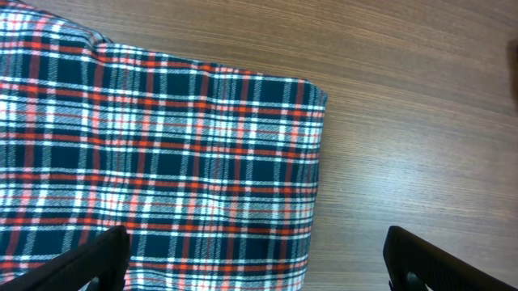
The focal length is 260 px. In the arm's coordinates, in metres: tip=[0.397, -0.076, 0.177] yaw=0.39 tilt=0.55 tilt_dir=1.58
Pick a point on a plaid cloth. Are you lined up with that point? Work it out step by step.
Plaid cloth: at (160, 144)
Going straight down, the gripper lands at: (222, 190)
Error right in the image ≈ -0.054 m
Error up in the image ≈ 0.042 m
Image right, in the arm's axes = (cos(yaw), sin(yaw)) = (cos(0.39), sin(0.39)) = (0.925, 0.380)
Image up, in the arm's axes = (-sin(yaw), cos(yaw)) = (-0.380, 0.925)
Move = error right * image right + error up * image up = -0.054 * (0.925, 0.380) + 0.042 * (-0.380, 0.925) = (-0.066, 0.018) m
New position = tip + move = (0.397, -0.076) + (-0.066, 0.018) = (0.331, -0.058) m
Distance to move = sqrt((-0.066)^2 + 0.018^2) = 0.068 m
Lined up (within 0.02 m)? 0.068 >= 0.02, so no
